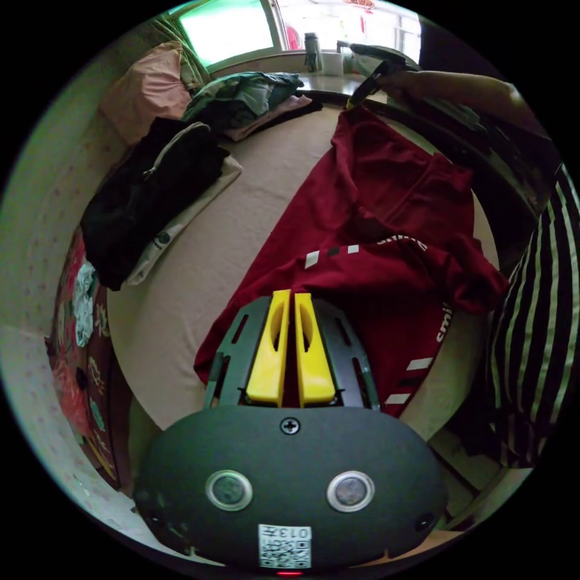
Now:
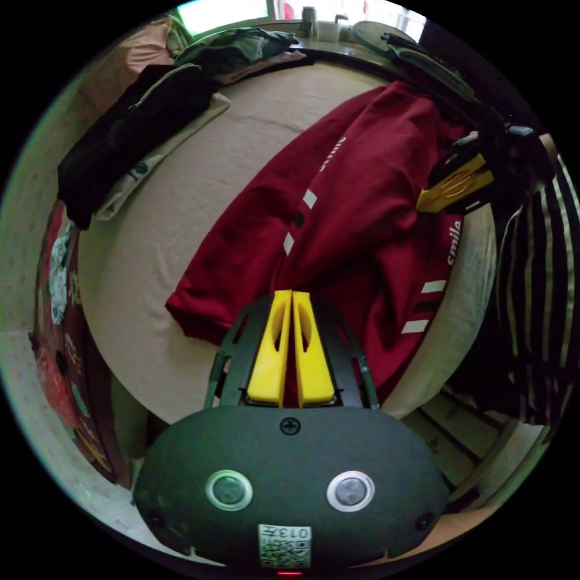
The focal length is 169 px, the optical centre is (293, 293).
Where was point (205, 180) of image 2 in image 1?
[222, 262]
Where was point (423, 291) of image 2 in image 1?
[411, 369]
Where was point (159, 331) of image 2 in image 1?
[187, 386]
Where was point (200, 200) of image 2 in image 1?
[219, 281]
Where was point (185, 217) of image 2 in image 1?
[207, 296]
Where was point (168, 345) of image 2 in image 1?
[196, 398]
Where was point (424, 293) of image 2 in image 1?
[411, 370]
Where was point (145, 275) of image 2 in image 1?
[175, 340]
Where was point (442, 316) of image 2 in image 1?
[432, 384]
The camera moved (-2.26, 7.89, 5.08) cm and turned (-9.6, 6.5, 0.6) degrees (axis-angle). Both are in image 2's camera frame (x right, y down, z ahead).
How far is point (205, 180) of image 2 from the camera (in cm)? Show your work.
In image 1: (222, 262)
Lens distortion: too large to triangulate
Estimated depth: about 22.0 cm
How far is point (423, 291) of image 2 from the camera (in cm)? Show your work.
In image 1: (411, 369)
Lens distortion: too large to triangulate
Estimated depth: about 19.3 cm
